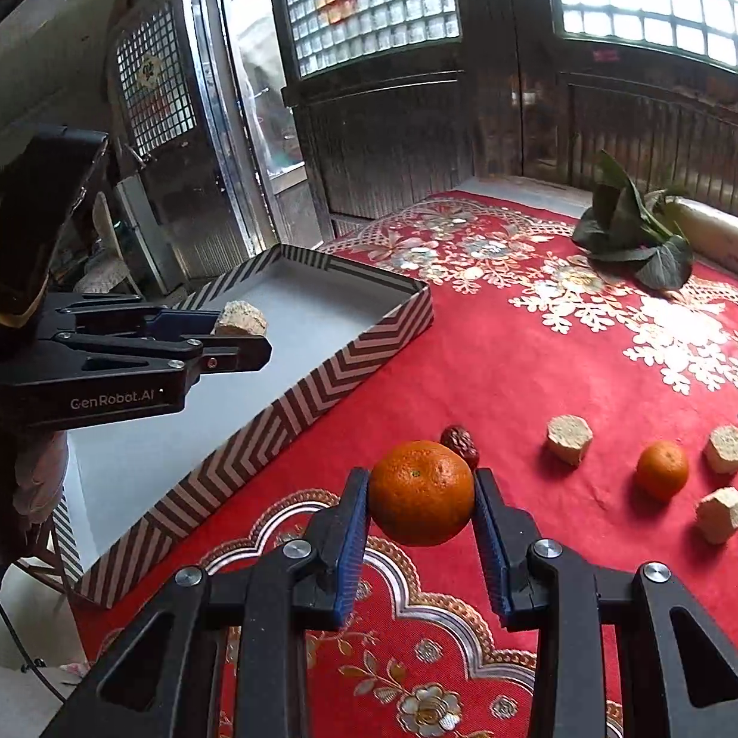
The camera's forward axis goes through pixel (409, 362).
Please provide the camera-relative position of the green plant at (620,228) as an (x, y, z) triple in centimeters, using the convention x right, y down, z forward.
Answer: [20.6, -15.9, 30.0]
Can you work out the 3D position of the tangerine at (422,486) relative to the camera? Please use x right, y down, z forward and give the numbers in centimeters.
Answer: [0.2, 2.8, 10.2]
